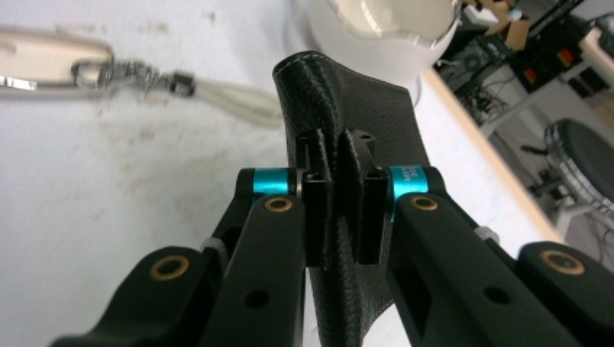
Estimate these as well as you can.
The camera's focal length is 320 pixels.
> Could you estimate how far point (351, 304) is from the camera? Tell me briefly.
Point (351, 304) sits about 11.1 centimeters away.
> Work out how far point (106, 101) is from point (254, 213). Tell me briefly.
18.3 centimeters
> Measure how far point (351, 304) and point (478, 162) are from each other. Tell me briefly.
That's roughly 31.6 centimeters.
> Depth to point (526, 203), please. Tell me briefly.
Roughly 38.1 centimeters from the viewpoint.
> depth of point (254, 213)
Tell me briefly.
7.4 centimeters or so.
